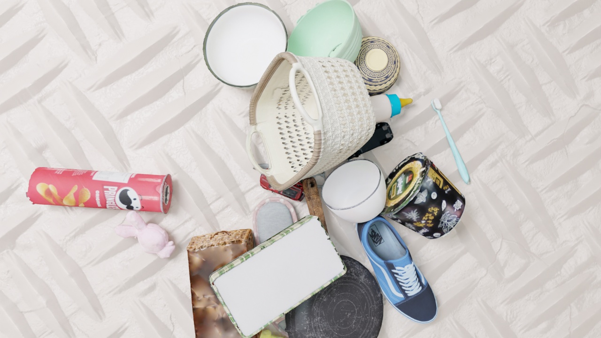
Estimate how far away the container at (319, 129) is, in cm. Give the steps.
Opposite edges: (285, 51), (285, 189)
True size across the line of sight: about 22.7 cm
Size in pixels = 189 - 51 = 138 px
Focal length: about 430 px
Distance from the camera = focal length * true size / size in pixels = 430 * 22.7 / 138 = 70.7 cm
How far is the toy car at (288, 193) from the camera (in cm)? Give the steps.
Opposite edges: (260, 184), (303, 192)
True size across the line of sight: about 8.3 cm
Size in pixels = sqrt((303 - 260)^2 + (192 - 184)^2) = 44 px
Distance from the camera = focal length * true size / size in pixels = 430 * 8.3 / 44 = 81.1 cm
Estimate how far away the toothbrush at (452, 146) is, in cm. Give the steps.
Opposite edges: (434, 99), (468, 184)
True size across the line of sight: about 17.9 cm
Size in pixels = sqrt((468 - 434)^2 + (184 - 99)^2) = 92 px
Distance from the camera = focal length * true size / size in pixels = 430 * 17.9 / 92 = 83.7 cm
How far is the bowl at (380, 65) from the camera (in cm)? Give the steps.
Opposite edges: (375, 36), (375, 95)
True size across the line of sight: about 11.0 cm
Size in pixels = 95 - 36 = 59 px
Distance from the camera = focal length * true size / size in pixels = 430 * 11.0 / 59 = 80.2 cm
